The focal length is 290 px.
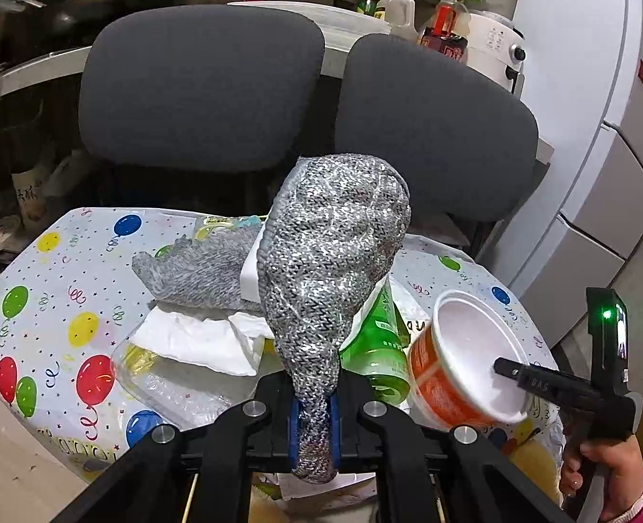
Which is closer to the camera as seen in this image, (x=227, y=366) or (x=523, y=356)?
(x=227, y=366)

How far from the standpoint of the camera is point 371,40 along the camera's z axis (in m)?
0.369

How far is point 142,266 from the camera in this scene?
232mm

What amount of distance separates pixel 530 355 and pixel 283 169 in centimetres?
48.7

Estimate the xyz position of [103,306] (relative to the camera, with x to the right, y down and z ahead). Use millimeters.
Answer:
(-244, 46, 261)

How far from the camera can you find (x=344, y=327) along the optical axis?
9.4 centimetres

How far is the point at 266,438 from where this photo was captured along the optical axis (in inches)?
2.65

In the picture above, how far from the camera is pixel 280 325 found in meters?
0.092

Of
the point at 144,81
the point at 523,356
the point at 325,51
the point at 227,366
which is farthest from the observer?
the point at 325,51

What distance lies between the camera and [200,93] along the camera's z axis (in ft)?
1.149

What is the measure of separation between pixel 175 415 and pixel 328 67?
503 millimetres

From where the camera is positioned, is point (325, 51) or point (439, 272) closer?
point (325, 51)

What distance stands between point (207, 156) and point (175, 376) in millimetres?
324

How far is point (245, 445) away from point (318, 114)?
1.493 feet

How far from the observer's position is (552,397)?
156 millimetres

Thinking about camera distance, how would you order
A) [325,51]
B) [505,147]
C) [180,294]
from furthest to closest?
[505,147] > [325,51] > [180,294]

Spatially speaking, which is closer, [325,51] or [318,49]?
[318,49]

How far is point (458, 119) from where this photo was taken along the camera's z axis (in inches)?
16.46

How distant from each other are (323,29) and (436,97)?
0.787 feet

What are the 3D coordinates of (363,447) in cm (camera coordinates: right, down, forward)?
(1.1, 4.7, 6.5)

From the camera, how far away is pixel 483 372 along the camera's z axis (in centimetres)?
26.7

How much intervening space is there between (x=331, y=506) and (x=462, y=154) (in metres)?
0.525

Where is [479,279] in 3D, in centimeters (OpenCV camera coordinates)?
(29.6, 2.9, 49.4)
